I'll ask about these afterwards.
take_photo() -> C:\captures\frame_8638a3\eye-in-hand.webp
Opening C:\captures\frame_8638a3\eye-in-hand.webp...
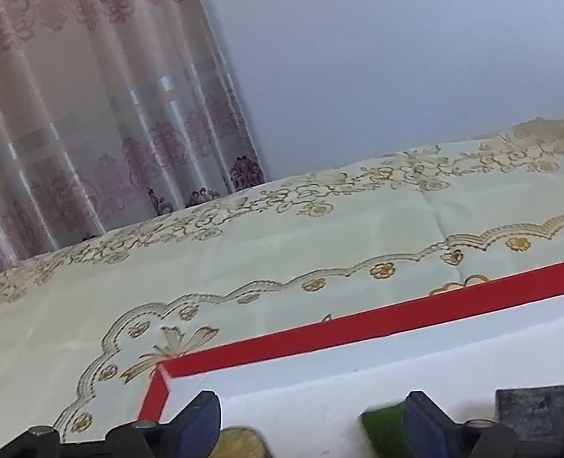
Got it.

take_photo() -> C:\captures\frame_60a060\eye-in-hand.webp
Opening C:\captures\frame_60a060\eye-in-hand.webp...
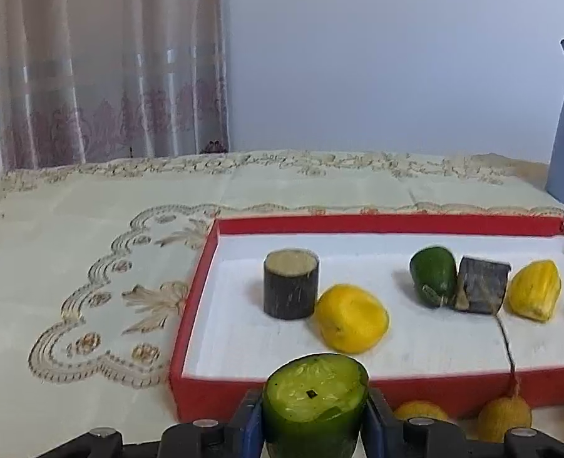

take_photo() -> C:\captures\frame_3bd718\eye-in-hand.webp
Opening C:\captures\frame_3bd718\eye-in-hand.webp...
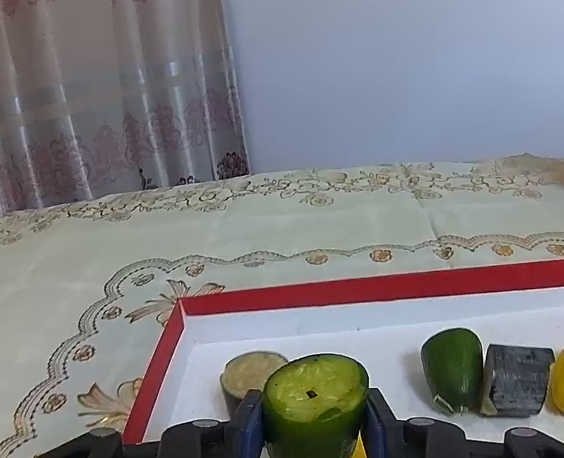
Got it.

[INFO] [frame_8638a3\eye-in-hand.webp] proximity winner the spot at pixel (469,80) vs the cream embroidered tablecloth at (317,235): The cream embroidered tablecloth at (317,235)
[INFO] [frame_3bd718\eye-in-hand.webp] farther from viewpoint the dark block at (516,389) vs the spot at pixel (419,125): The spot at pixel (419,125)
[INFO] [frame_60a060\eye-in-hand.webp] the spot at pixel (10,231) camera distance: 0.463 m
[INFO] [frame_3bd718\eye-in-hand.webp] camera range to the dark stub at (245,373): 0.213 m
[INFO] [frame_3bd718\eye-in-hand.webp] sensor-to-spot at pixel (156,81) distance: 1.156 m
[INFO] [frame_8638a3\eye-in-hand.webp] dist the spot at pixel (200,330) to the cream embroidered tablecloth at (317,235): 0.145 m
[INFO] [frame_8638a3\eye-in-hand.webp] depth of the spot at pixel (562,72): 0.954 m
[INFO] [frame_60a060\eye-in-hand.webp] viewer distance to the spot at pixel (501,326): 0.278 m
